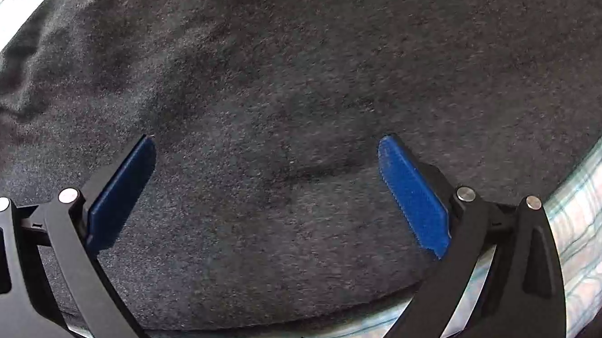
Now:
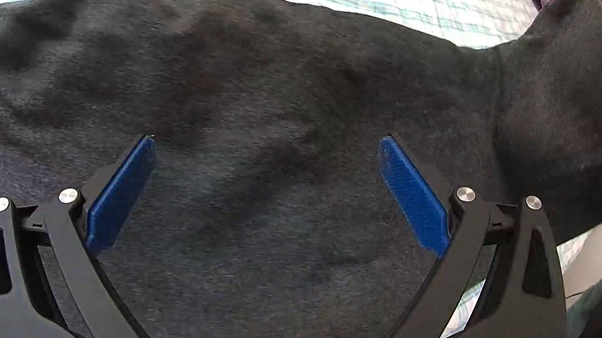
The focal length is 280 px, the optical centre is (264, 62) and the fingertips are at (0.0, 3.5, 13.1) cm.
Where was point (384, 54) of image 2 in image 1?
out of view
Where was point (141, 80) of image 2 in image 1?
[78, 49]
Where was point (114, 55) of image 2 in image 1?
[61, 43]
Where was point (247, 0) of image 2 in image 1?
out of view
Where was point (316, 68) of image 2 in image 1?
out of view
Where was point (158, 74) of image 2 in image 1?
[86, 38]
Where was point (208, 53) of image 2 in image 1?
[117, 6]
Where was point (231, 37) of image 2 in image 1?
out of view
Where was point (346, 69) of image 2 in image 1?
out of view
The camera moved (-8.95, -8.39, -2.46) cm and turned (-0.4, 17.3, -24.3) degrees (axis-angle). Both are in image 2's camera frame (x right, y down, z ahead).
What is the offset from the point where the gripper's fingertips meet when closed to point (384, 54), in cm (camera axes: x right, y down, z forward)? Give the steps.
Same point in image 1: out of view, so can't triangulate
Depth by eye ≈ 19.5 cm
Right of the camera ≈ 8.9 cm
Down from the camera ≈ -0.6 cm
From the fingertips = (right, down, depth) - fingertips = (8.9, -0.6, 19.5) - (0.0, 3.5, 13.1) = (8.9, -4.1, 6.4) cm
Between the fingers? no
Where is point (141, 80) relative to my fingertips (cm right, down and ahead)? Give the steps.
Same point in image 1: (78, 49)
Lens distortion: too large to triangulate
Depth by eye ≈ 14.8 cm
Right of the camera ≈ -7.0 cm
Down from the camera ≈ 1.0 cm
From the fingertips = (right, down, depth) - fingertips = (-7.0, 1.0, 14.8) - (0.0, 3.5, 13.1) = (-7.0, -2.5, 1.7) cm
Between the fingers? no
